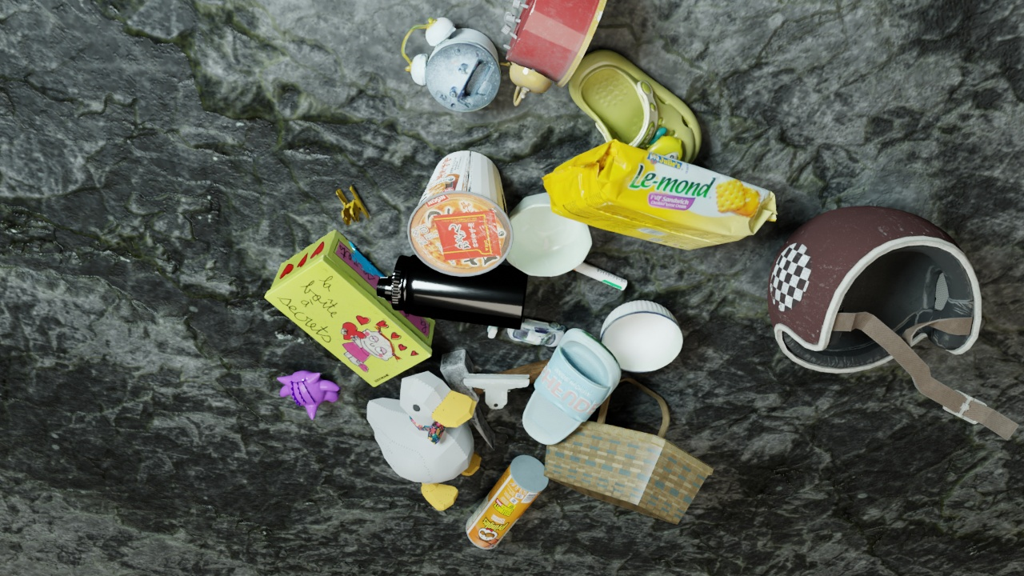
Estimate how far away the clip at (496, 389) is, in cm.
113.6
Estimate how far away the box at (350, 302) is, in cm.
105.1
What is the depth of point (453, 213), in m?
0.84
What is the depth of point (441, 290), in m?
0.97
